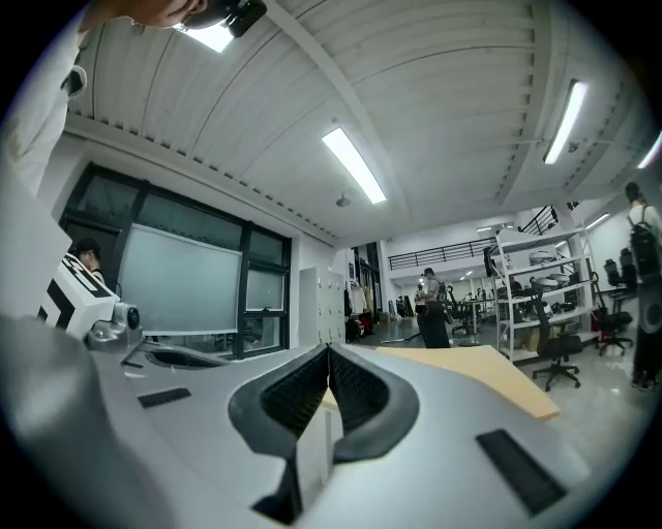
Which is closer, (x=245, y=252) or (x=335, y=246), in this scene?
(x=245, y=252)

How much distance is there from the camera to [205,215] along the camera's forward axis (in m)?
1.881

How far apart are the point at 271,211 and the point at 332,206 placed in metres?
1.016

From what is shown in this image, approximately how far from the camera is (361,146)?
145.7 cm

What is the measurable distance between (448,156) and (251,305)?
346.0cm

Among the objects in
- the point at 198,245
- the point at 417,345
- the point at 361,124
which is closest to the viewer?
the point at 361,124

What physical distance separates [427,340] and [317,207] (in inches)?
97.00

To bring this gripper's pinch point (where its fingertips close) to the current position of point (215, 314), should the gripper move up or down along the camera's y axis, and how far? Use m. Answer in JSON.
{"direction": "down", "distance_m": 0.603}

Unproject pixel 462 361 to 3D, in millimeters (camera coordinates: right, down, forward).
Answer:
(857, 609, 736)

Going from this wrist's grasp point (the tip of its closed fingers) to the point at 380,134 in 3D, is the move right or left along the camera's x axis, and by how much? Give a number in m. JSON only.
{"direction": "right", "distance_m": 0.527}

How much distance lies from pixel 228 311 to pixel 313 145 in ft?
7.934

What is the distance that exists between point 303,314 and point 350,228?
205.7 centimetres

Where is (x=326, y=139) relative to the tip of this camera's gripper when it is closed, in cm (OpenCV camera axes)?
(-2.5, -110.5, 97.5)

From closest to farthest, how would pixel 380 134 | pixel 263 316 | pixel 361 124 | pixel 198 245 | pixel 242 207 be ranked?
pixel 361 124, pixel 380 134, pixel 198 245, pixel 242 207, pixel 263 316

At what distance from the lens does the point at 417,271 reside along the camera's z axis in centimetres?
475.1

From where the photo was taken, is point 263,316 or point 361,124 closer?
point 361,124

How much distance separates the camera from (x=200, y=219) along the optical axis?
1.813 m

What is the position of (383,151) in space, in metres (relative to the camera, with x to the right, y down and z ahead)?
(0.540, -1.185, 1.337)

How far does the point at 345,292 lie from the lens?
3.683 metres

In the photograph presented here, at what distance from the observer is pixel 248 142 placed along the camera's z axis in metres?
1.299

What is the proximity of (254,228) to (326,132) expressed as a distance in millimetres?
1870

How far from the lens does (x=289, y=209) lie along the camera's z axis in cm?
259.3

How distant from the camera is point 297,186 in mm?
2072

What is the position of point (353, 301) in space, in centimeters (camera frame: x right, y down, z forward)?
(57.0, 84.8, 380.7)

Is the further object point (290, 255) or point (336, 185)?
point (290, 255)

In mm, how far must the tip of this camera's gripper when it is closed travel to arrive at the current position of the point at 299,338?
2673

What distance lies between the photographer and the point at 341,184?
81.03 inches
